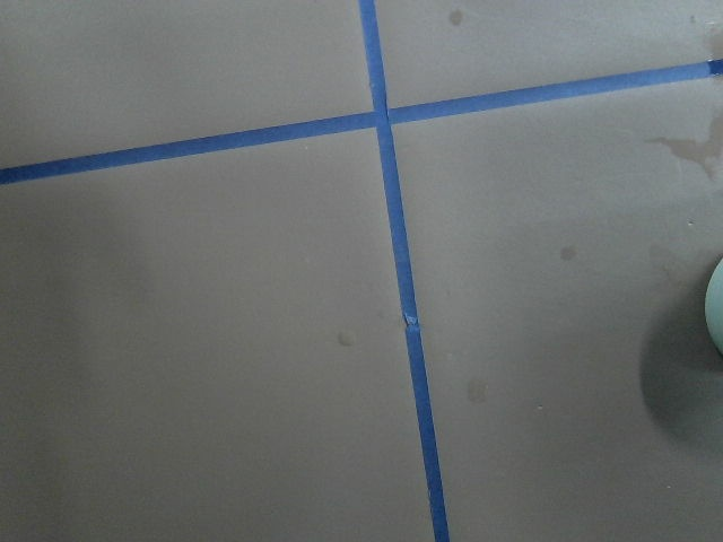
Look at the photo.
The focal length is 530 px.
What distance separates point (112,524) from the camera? 357 mm.
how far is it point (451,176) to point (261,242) 130 mm.
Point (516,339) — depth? 347 mm.
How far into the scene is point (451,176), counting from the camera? 340 mm.
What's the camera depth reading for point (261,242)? 343 mm.
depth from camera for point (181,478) 355 mm.
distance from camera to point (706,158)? 338 mm.
